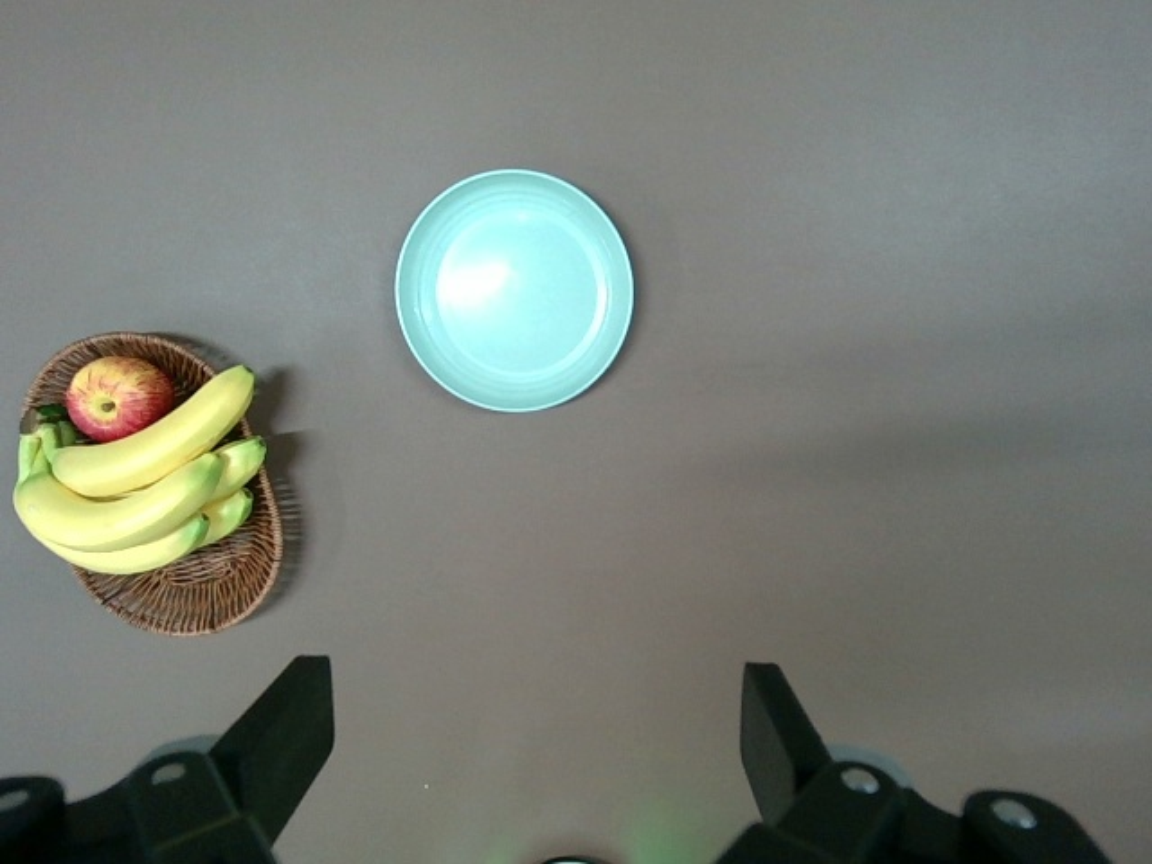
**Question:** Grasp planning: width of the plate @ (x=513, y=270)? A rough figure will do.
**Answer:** roughly 197 millimeters

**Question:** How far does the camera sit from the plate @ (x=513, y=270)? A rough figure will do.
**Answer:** roughly 594 millimeters

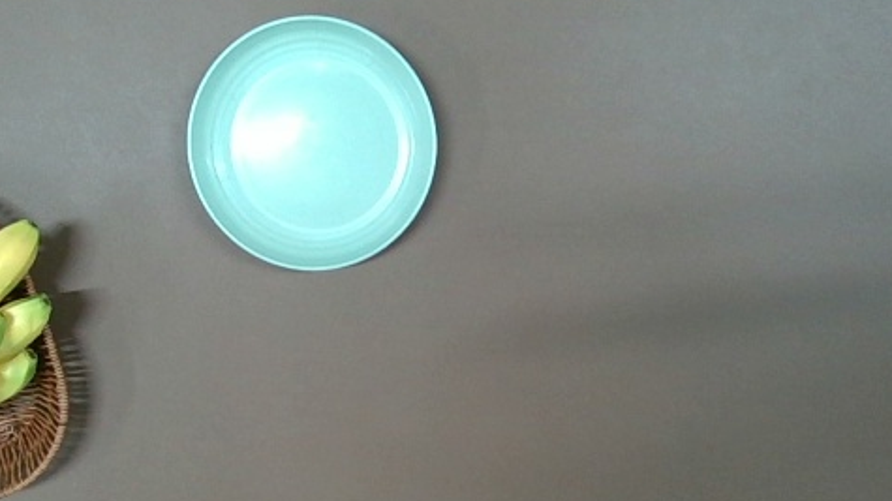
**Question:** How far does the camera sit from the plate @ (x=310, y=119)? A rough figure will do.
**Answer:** roughly 590 millimeters

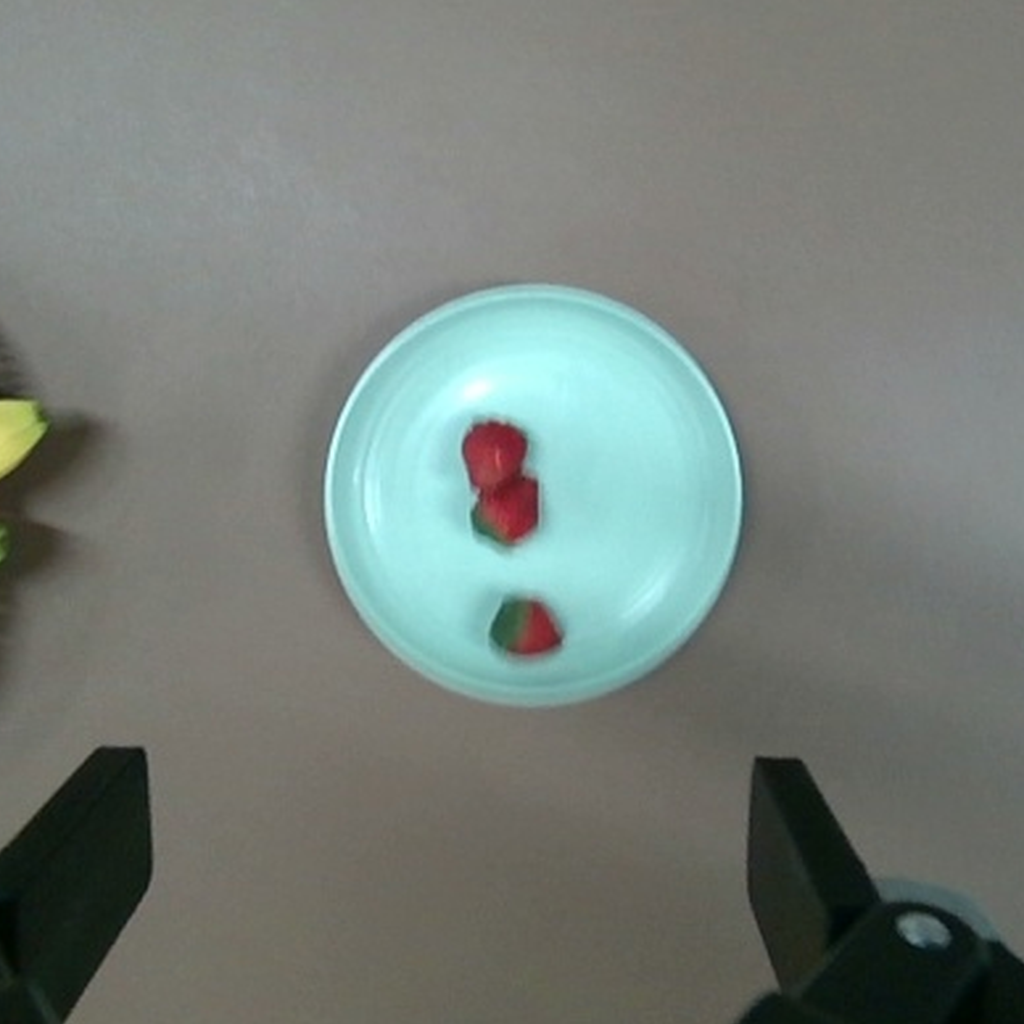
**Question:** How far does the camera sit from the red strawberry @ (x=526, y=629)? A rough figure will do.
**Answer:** roughly 492 millimeters

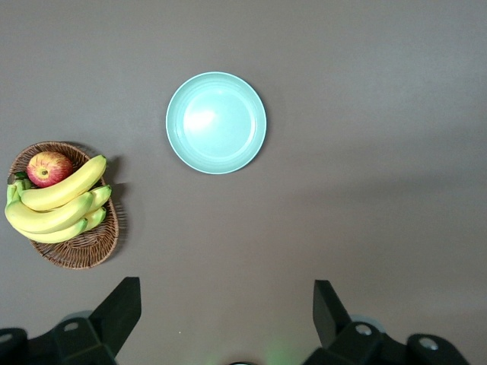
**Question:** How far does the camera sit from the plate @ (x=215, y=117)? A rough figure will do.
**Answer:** roughly 595 millimeters

